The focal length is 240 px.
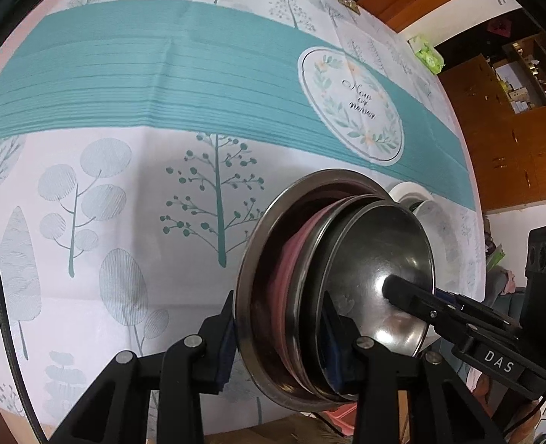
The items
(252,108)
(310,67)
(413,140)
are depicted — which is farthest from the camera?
(413,140)

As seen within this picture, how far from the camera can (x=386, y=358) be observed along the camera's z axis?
0.06m

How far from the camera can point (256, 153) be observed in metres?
0.20

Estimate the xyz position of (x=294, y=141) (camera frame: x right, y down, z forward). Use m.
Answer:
(0.020, -0.077, 0.215)

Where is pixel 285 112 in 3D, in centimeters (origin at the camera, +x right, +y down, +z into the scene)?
(1.2, -11.0, 21.7)

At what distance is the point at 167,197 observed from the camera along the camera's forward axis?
0.16 meters

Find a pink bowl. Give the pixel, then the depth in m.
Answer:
(296, 255), 0.095 m

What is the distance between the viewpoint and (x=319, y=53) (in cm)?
26.8

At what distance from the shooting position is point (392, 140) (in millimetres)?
301

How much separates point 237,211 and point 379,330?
5.33 inches

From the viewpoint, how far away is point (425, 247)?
0.13m

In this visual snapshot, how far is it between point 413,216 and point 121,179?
198 millimetres

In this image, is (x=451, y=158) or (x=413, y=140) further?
(x=451, y=158)

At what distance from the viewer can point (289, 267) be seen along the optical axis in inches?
3.72

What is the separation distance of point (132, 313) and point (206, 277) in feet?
0.20

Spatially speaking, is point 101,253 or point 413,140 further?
point 413,140

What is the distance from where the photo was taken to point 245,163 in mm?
188

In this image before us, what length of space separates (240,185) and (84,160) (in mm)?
128

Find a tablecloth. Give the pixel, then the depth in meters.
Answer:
(125,194), 0.142 meters
